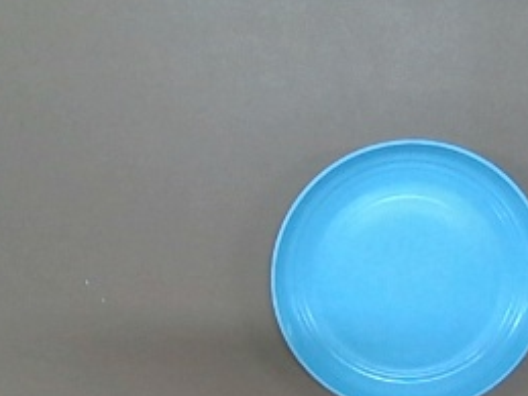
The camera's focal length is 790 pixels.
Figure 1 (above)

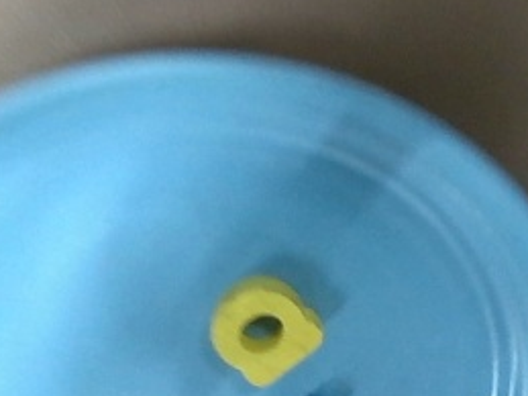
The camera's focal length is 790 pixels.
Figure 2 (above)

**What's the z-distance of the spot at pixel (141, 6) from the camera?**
I'd say 7.2 inches.

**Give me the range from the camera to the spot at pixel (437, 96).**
That's 7.5 inches.

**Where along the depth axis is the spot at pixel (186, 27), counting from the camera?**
Depth: 7.3 inches.

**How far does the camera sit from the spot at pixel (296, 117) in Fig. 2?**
The camera is 6.9 inches from the spot at pixel (296, 117) in Fig. 2.

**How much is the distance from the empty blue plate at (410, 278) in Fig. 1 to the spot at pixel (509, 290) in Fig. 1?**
Somewhere around 2.8 inches.

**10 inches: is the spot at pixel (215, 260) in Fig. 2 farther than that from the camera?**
nope

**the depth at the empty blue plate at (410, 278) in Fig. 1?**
Roughly 22.4 inches from the viewpoint.

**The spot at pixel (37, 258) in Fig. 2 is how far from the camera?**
Roughly 7.7 inches from the viewpoint.

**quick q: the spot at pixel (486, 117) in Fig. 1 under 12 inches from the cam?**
nope

